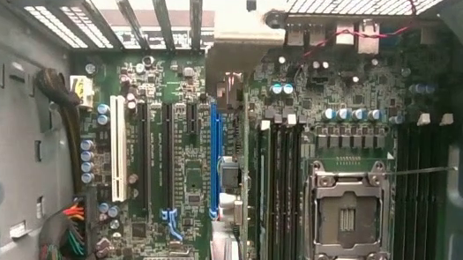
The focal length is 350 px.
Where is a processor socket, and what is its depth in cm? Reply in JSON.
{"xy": [347, 210], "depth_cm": 30.4}
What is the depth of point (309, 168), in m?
0.301
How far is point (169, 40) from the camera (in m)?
0.262
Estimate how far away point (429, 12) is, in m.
0.252
